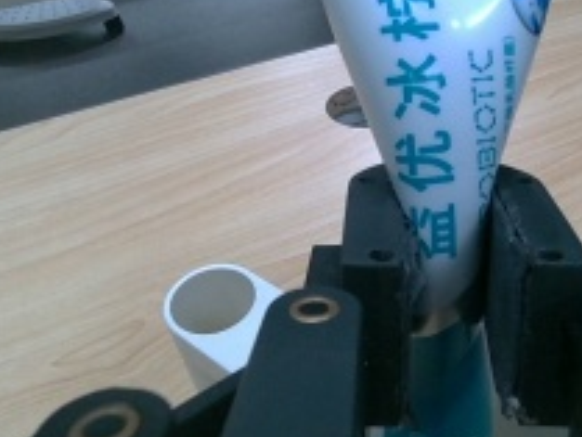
The distance from the camera to point x=572, y=107 is 13.7 inches.
Of point x=268, y=118 and point x=427, y=26, the one sitting further away is point x=268, y=118.
In this image, the depth of point x=313, y=107 is roughly 14.9 inches.
